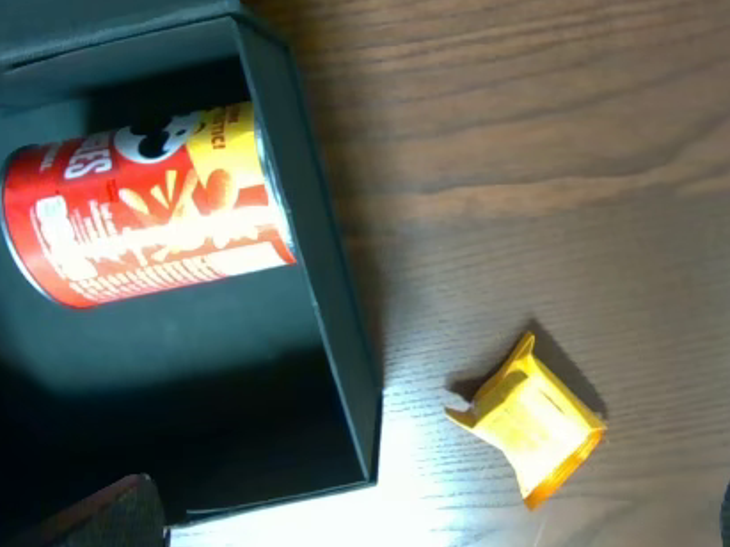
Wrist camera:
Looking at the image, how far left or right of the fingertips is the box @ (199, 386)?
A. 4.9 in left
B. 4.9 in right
A.
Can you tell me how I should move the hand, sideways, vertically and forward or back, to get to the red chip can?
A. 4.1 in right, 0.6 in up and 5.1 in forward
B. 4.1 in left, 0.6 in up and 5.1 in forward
B.
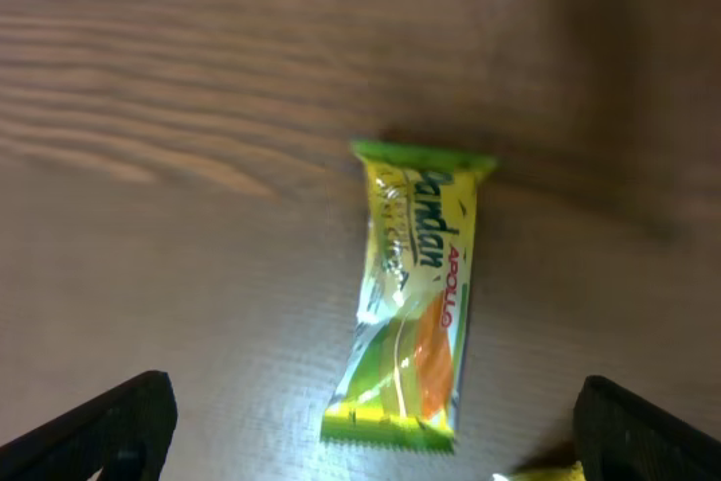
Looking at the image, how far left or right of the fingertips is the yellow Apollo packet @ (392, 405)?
0.4 in right
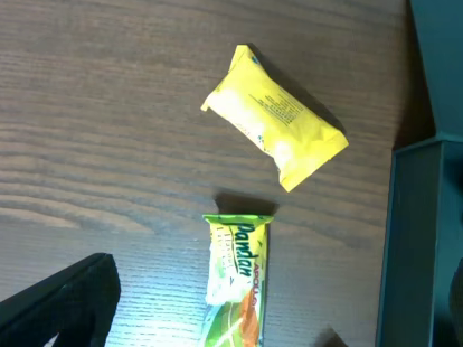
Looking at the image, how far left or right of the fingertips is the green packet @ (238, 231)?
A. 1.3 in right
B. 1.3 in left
B.
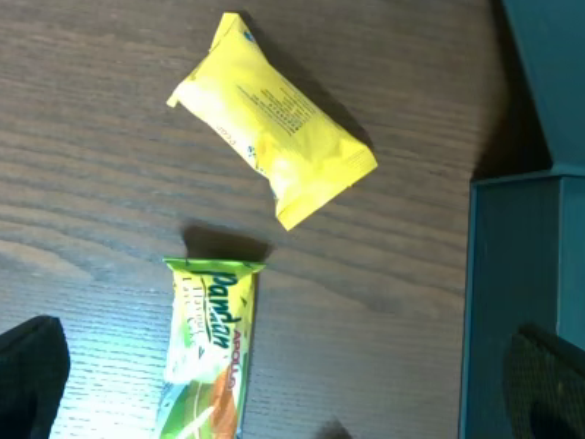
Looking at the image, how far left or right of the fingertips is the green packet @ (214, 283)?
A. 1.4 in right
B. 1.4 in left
B.
